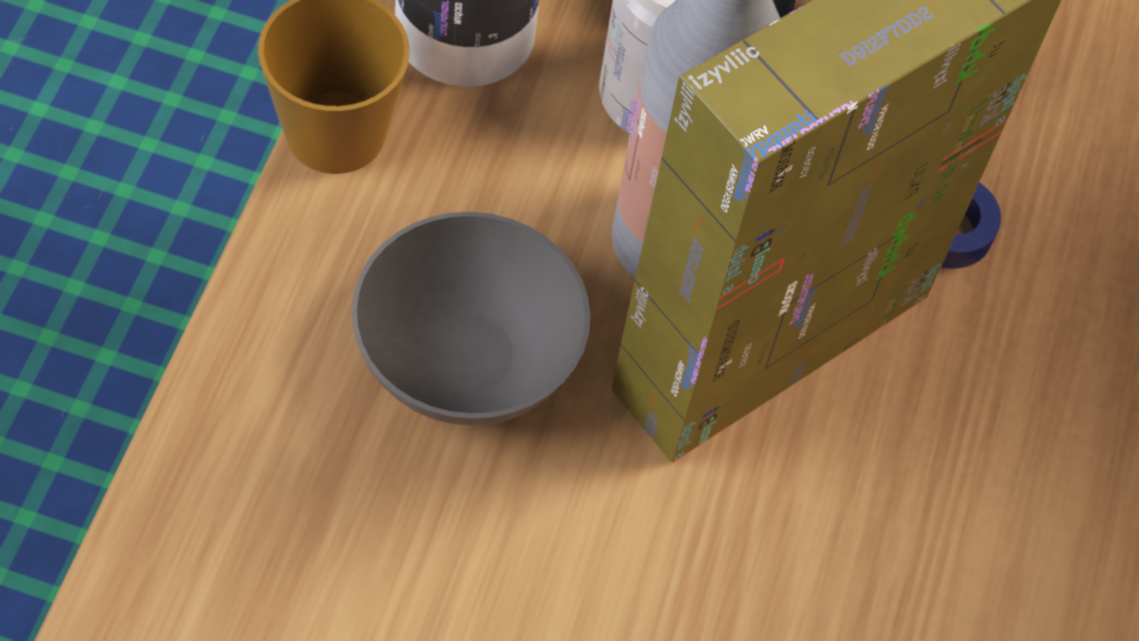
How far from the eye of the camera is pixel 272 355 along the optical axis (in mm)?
1223

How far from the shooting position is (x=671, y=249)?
106.8 cm

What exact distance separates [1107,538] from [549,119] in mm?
415

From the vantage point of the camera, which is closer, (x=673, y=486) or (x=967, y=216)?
(x=673, y=486)

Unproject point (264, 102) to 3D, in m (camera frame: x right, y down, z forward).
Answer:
(-0.298, -0.213, 2.100)

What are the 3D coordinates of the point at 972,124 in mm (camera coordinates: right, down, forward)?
(205, -99, 1092)

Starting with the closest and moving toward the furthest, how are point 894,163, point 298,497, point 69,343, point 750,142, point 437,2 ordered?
point 750,142
point 894,163
point 298,497
point 437,2
point 69,343

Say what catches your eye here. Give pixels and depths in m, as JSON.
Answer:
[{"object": "cup", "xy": [334, 73], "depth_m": 1.300}, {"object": "bowl", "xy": [470, 317], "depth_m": 1.241}]

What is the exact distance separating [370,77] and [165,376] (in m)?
0.22

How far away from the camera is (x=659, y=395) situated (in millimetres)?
1175

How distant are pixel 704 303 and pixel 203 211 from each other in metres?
1.05

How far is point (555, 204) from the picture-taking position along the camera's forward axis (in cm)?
129.0

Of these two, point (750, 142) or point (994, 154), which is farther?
point (994, 154)

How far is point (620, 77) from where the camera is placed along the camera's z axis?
4.199 feet

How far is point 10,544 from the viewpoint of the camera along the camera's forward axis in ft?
6.06

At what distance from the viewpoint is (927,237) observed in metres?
1.19

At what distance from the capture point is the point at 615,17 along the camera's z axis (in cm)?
125.3

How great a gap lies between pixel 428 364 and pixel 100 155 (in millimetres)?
926
